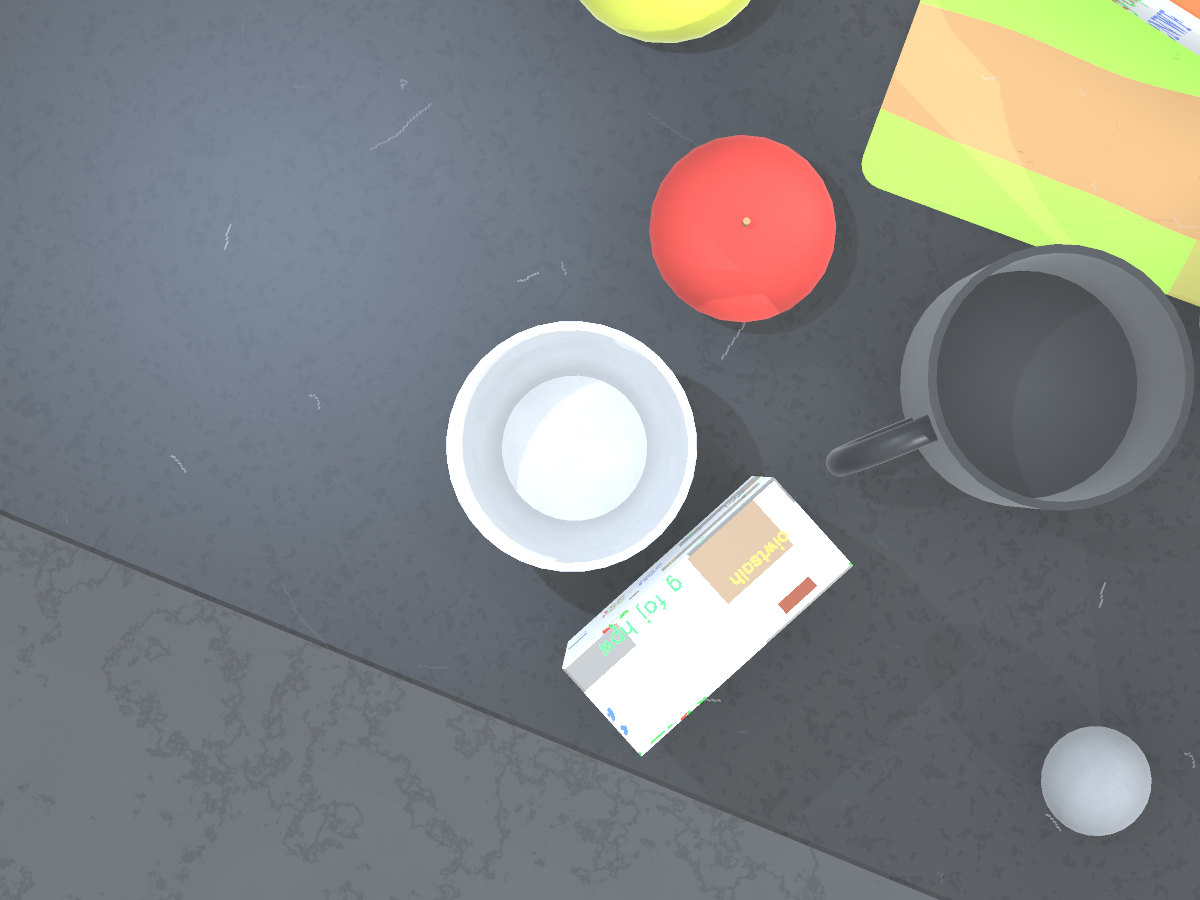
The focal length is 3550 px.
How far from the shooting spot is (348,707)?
224.4 cm

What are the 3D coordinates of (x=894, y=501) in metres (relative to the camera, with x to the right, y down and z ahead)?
(0.109, 0.019, 1.316)

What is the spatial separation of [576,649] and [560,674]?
132 mm

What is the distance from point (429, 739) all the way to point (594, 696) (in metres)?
1.113

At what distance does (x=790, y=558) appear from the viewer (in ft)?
3.742

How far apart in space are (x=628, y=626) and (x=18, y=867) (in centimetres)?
118.4

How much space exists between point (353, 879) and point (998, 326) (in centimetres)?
103.0

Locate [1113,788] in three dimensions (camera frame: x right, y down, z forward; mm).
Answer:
(184, 122, 1275)

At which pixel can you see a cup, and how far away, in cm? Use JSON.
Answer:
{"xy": [571, 446], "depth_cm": 131.2}

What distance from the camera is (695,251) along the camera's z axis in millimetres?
1259

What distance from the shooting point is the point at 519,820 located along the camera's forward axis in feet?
7.360

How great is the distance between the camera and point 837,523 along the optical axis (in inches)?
51.79

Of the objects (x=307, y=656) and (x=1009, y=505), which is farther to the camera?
(x=307, y=656)

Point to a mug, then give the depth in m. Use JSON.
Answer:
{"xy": [1041, 382], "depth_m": 1.312}

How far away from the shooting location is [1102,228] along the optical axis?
1315mm

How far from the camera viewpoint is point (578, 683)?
1141 mm

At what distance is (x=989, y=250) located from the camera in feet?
4.317

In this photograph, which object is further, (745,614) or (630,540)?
(630,540)

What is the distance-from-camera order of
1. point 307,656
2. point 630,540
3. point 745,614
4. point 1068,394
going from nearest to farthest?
point 745,614
point 630,540
point 1068,394
point 307,656
